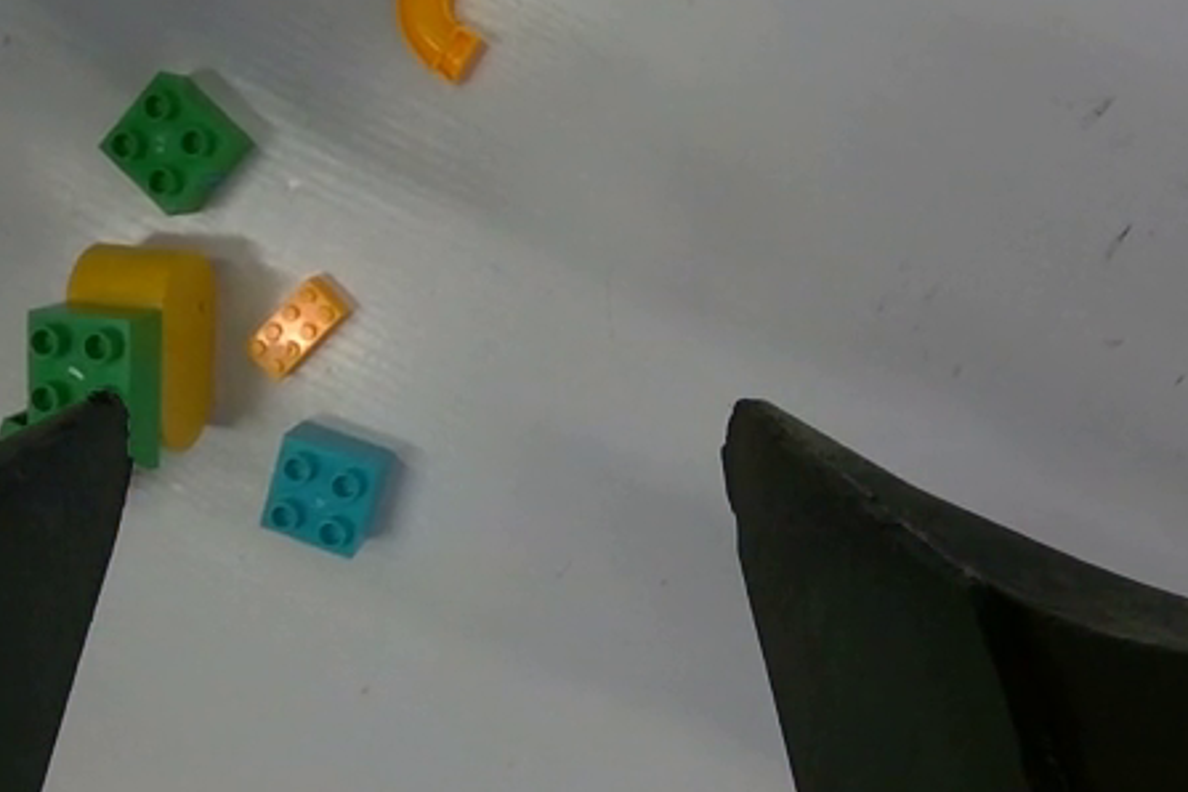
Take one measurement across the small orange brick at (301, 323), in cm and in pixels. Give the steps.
Physical span ≈ 3.6 cm
Edge pixels: (259, 366), (338, 287)
Apparent span = √((338 − 259)² + (366 − 287)²) = 112 px
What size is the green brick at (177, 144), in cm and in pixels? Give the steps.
Physical span ≈ 3.4 cm
Edge pixels: (134, 104), (220, 184)
Apparent span = √((220 − 134)² + (184 − 104)²) = 117 px
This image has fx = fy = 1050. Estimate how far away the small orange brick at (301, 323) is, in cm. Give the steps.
Depth = focal length × physical span ÷ apparent span = 1050 × 3.6 ÷ 112 = 33.8 cm
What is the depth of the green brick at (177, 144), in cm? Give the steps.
Depth = focal length × physical span ÷ apparent span = 1050 × 3.4 ÷ 117 = 30.5 cm
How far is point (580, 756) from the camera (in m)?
0.336
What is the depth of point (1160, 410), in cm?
29.1
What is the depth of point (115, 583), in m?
0.359
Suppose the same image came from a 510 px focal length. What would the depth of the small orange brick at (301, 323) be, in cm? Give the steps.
Depth = focal length × physical span ÷ apparent span = 510 × 3.6 ÷ 112 = 16.4 cm
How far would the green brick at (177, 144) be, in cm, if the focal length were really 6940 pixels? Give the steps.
Depth = focal length × physical span ÷ apparent span = 6940 × 3.4 ÷ 117 = 201.7 cm
